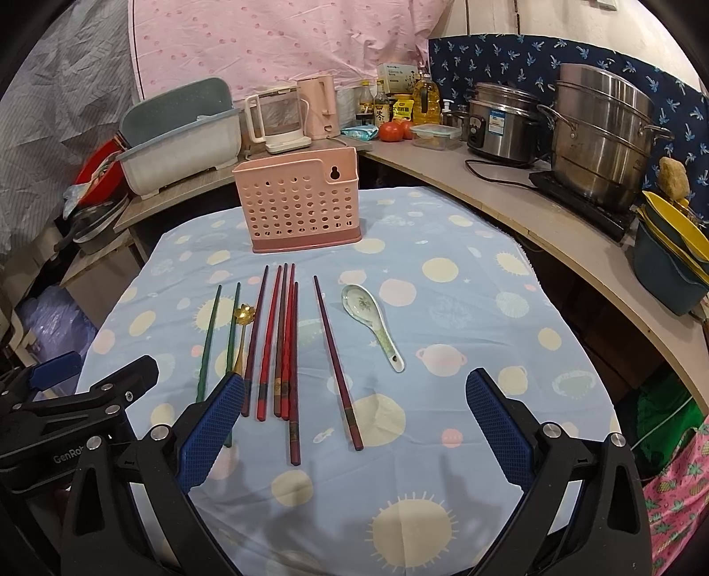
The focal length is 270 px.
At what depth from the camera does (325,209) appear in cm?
40.6

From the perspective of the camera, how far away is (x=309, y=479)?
18.8cm

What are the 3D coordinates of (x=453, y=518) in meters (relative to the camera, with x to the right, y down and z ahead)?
(0.076, 0.173, 0.154)

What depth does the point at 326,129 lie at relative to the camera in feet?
2.768

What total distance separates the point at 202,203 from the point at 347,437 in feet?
2.573

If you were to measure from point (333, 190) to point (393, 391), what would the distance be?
29.1 centimetres

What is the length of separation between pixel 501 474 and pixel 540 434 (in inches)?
6.73

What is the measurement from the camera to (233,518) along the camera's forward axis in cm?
15.6

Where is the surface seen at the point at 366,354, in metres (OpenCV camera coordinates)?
(0.010, 0.059, 0.282)

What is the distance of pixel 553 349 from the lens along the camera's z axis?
10.36 inches

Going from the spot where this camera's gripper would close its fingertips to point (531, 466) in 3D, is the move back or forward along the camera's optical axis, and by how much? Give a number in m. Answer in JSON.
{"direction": "back", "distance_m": 0.074}

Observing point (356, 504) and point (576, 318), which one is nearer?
point (356, 504)

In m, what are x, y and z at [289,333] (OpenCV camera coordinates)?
(-0.076, 0.040, 0.301)

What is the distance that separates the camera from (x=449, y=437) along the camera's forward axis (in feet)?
0.680

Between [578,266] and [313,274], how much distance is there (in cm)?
42.3

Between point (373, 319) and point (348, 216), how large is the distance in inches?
7.47

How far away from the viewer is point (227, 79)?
0.679 m

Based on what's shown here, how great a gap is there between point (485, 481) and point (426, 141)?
3.018ft

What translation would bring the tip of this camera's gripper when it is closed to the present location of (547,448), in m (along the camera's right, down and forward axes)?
(0.054, 0.007, -0.073)

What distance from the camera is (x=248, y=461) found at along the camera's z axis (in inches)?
7.79

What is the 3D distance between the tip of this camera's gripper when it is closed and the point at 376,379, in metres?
0.137

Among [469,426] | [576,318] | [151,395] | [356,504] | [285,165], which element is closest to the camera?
[356,504]

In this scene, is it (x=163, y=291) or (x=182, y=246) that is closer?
(x=163, y=291)

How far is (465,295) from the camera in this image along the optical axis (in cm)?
33.8

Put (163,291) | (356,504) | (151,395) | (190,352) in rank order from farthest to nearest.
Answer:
(163,291) > (190,352) > (151,395) > (356,504)

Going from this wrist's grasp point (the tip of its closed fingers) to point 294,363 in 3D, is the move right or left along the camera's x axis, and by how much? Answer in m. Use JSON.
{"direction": "left", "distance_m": 0.065}

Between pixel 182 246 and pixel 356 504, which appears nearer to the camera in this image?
pixel 356 504
